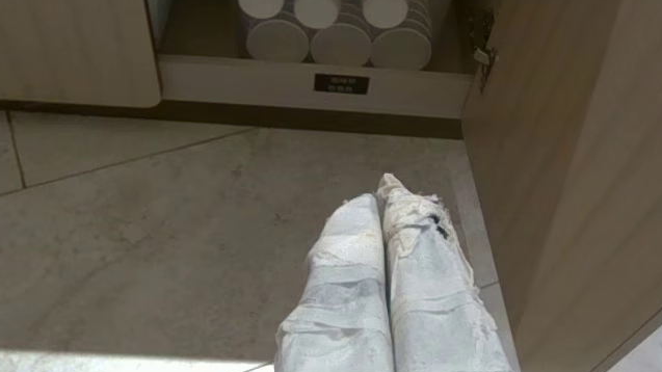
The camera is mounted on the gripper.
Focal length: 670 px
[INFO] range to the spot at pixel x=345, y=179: 0.925 metres
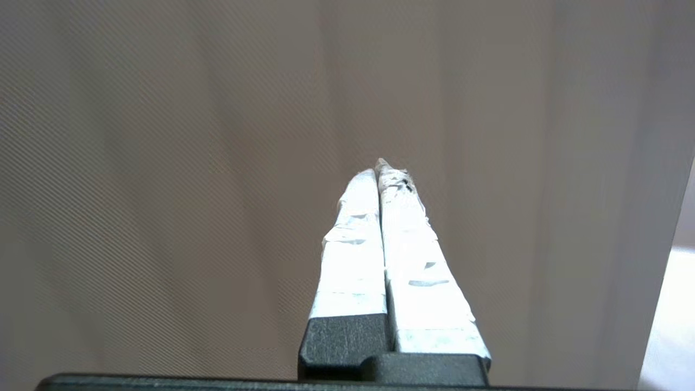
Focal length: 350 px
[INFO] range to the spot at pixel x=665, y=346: 0.355 metres
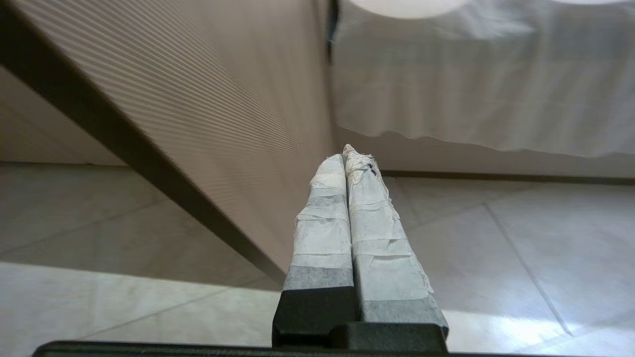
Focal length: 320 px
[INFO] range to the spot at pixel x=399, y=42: 0.552 metres
